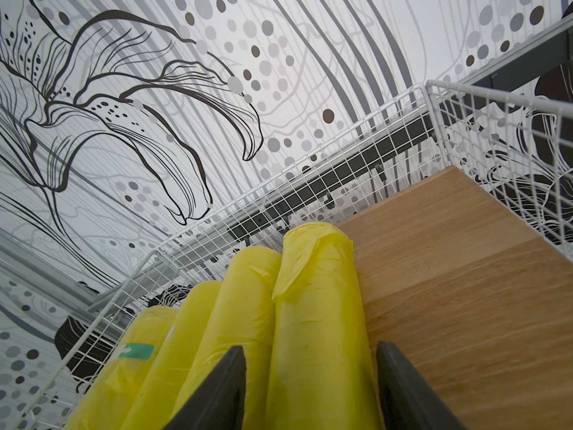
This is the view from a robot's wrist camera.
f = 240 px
**Question:** Give the 3D distance separating the spot at pixel (306, 157) and the teal sticker at (135, 351).
**Answer:** 10.0 inches.

**Question:** Estimate the camera's range to the teal sticker at (135, 351).
**Answer:** 7.1 inches.

**Question:** Relative to the spot at pixel (178, 318), how far back does the spot at pixel (306, 157) sit?
**Answer:** 5.9 inches.

